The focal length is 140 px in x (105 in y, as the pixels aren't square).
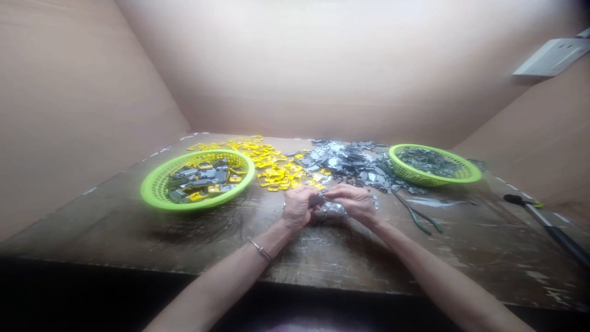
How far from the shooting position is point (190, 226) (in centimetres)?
30.3

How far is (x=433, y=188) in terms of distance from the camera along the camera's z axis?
16.92 inches

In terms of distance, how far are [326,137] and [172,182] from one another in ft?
1.884

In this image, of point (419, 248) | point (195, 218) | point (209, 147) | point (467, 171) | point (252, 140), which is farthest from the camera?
point (252, 140)

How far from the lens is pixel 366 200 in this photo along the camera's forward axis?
257 millimetres

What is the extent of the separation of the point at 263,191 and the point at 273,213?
0.085 metres

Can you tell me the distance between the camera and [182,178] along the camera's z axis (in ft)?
1.114

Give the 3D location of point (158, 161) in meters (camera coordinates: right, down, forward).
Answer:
(-0.483, -0.015, 0.501)

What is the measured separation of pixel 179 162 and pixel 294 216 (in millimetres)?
350

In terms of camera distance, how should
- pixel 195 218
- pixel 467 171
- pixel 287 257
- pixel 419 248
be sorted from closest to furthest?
pixel 419 248 → pixel 287 257 → pixel 195 218 → pixel 467 171

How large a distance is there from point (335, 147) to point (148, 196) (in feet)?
1.668

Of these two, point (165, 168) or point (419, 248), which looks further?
point (165, 168)

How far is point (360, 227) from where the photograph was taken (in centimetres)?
31.6

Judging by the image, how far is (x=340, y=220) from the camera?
0.328 meters

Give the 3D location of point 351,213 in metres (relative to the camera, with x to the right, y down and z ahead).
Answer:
(0.094, 0.113, 0.256)

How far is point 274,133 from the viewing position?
0.661m

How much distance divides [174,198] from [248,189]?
0.156 m

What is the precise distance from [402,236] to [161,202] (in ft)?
1.438

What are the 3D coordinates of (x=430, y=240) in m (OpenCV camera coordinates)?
(0.273, 0.207, 0.299)

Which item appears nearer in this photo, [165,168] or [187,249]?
[187,249]

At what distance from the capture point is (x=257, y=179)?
424 millimetres

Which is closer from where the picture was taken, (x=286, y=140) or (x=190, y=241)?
(x=190, y=241)

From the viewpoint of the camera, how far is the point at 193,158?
1.307 feet
